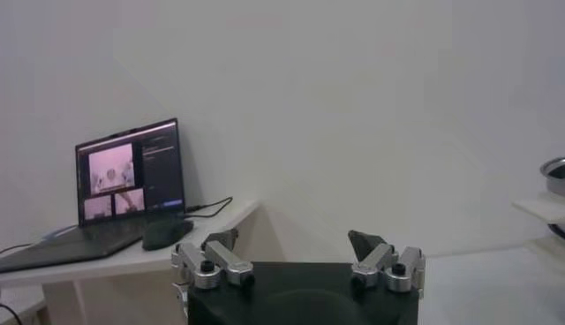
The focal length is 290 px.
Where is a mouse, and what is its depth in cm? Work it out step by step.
Position in the image: (165, 231)
Edges: (143, 238), (193, 226)
Span in pixels = √((193 − 143)² + (238 − 226)²) = 51 px
True span ≈ 8.7 cm
Distance = focal length × true span ÷ span in pixels = 290 × 8.7 ÷ 51 = 49.5 cm
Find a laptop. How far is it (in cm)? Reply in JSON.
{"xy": [130, 190], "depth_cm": 76.9}
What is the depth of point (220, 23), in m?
0.722
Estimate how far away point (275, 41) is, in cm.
69.6
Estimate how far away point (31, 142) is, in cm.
89.4
